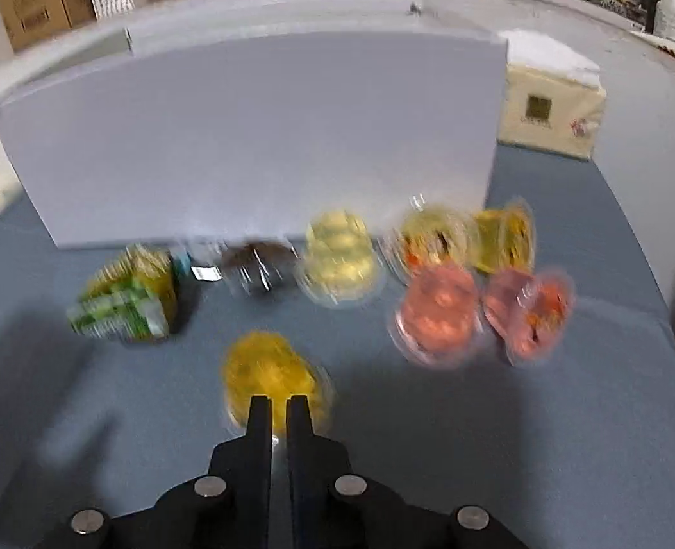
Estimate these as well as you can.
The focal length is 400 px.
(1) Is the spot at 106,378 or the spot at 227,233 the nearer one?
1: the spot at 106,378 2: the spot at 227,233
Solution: 1
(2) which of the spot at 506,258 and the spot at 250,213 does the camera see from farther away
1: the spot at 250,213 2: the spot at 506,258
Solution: 1
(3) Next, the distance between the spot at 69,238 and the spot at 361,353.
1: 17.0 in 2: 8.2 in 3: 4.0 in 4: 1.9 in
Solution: 2
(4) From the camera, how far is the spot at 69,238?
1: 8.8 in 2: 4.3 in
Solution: 1
